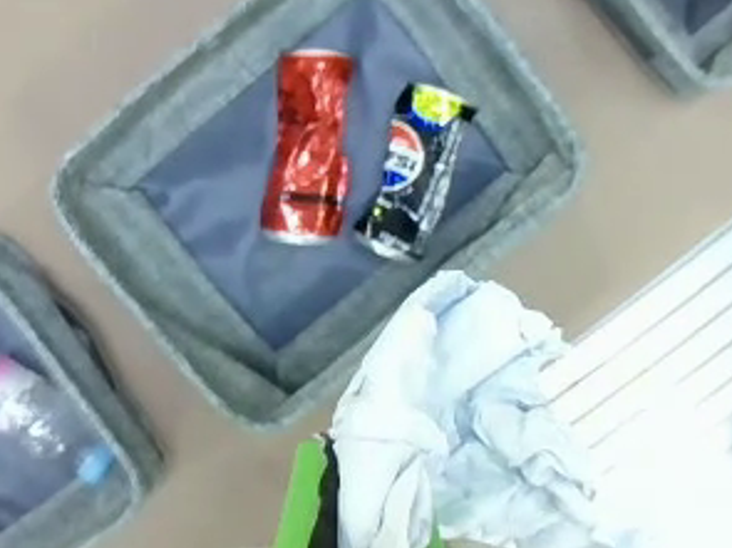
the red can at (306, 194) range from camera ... 57.4 centimetres
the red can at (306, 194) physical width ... 4.2 centimetres
